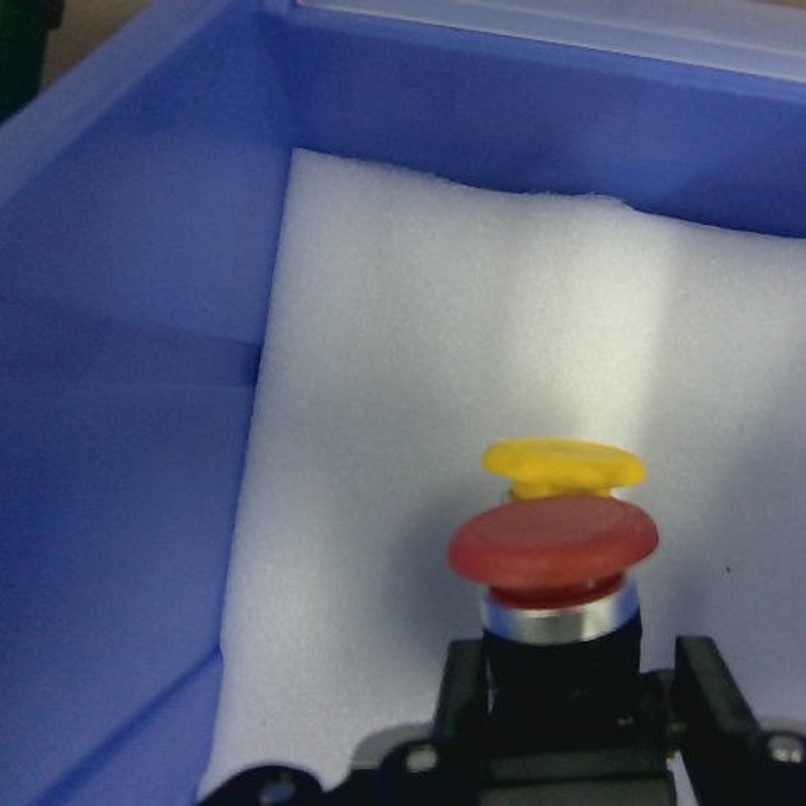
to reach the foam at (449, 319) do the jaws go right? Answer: No.
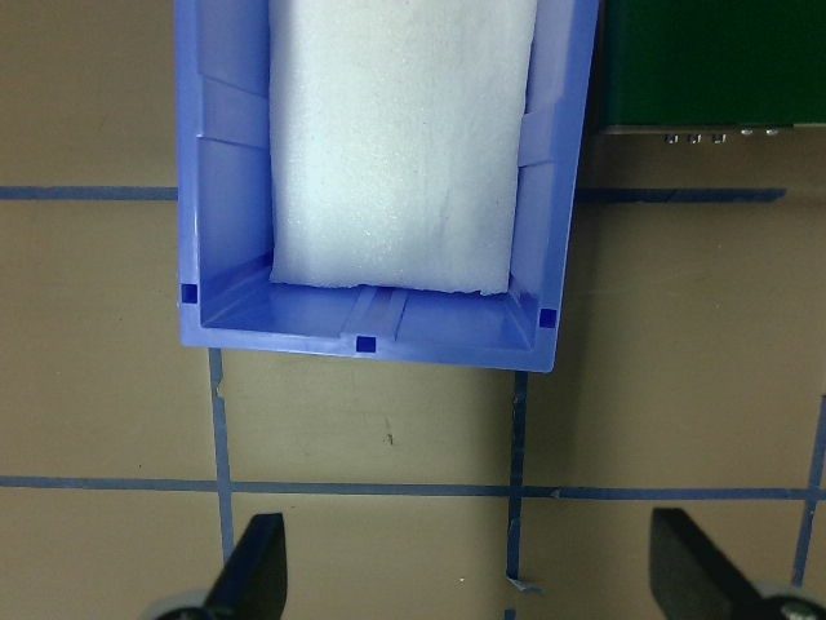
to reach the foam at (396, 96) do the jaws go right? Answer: No.
